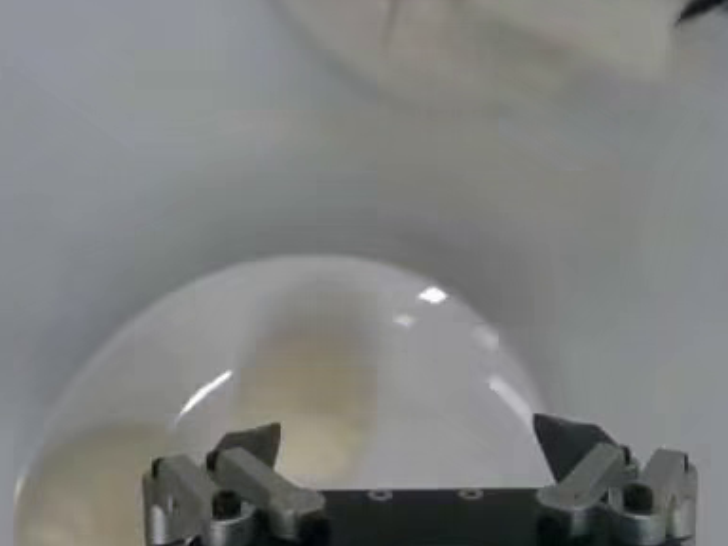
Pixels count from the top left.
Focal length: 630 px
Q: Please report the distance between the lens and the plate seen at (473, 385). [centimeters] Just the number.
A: 39.7
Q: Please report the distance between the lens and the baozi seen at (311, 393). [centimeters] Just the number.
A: 37.3
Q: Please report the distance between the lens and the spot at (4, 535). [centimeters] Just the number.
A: 33.1
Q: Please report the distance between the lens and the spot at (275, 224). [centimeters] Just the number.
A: 37.9
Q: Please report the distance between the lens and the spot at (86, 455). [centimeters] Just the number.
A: 32.6
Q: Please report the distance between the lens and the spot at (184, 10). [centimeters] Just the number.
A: 36.8
